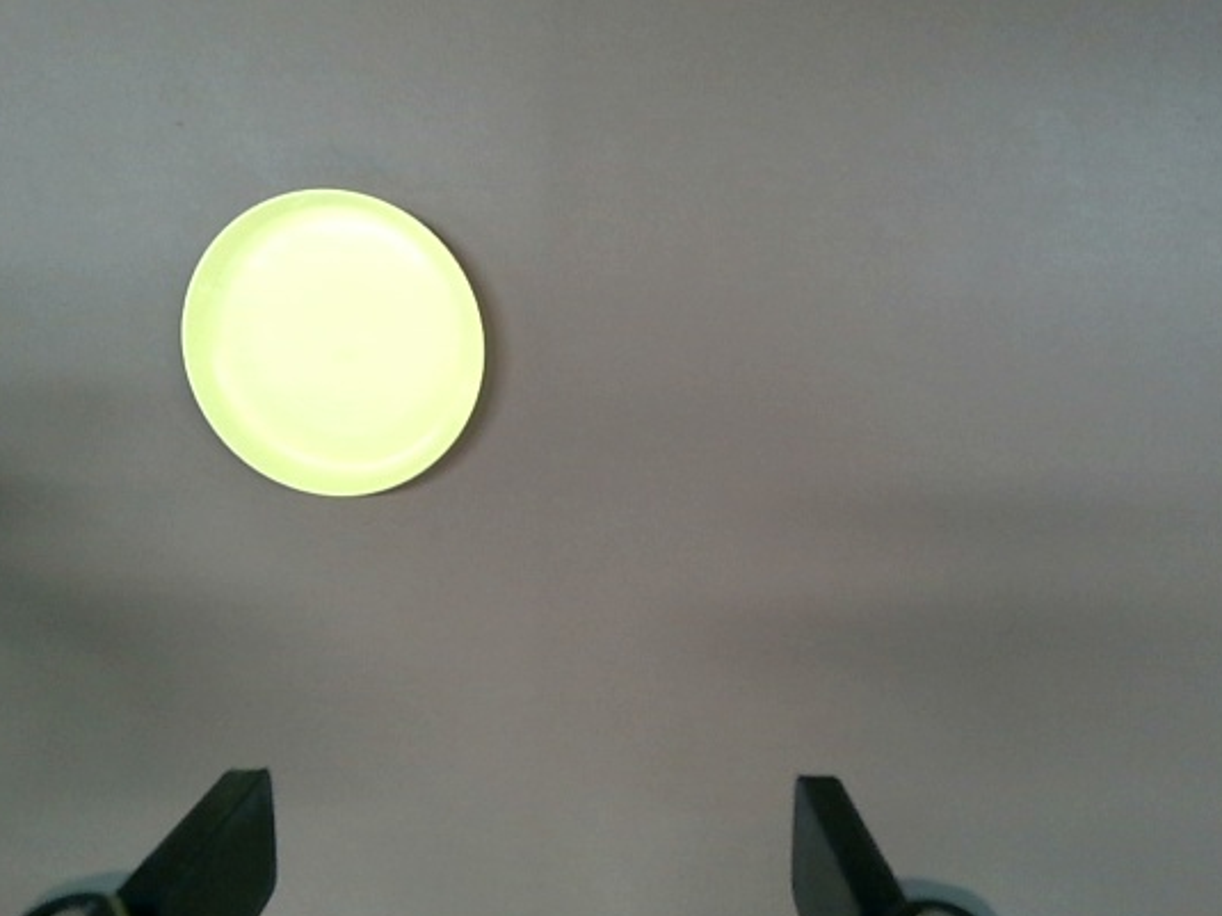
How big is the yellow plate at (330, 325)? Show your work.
Real size ≈ 18.5 cm
Opposite edges: (332, 190), (332, 494)
Size in the image = 494 - 190 = 304 px
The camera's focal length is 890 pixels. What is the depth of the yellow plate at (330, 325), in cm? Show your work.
Depth = focal length · real size / size in the image = 890 · 18.5 / 304 = 54.2 cm
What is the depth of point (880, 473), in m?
0.559
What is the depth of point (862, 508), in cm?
56.3
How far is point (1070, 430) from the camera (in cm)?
55.0
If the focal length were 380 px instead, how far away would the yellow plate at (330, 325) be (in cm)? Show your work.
Depth = focal length · real size / size in the image = 380 · 18.5 / 304 = 23.1 cm
